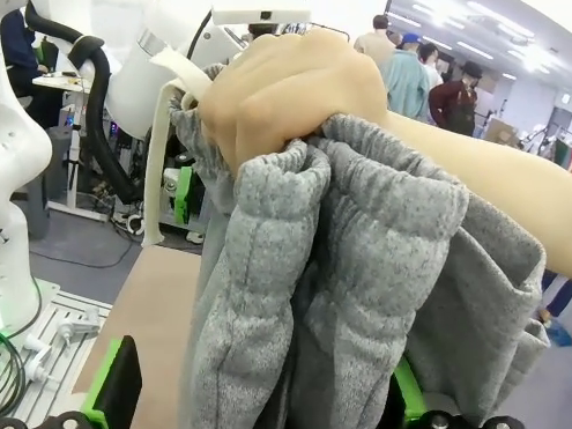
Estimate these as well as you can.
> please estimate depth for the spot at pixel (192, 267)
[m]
Somewhere near 0.861 m.
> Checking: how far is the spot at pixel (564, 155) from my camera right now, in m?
It's 3.901 m away.
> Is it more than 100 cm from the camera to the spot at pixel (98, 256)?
Yes.
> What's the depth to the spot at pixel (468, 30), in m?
Depth: 5.271 m.
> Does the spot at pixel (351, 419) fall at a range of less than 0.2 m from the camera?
Yes.
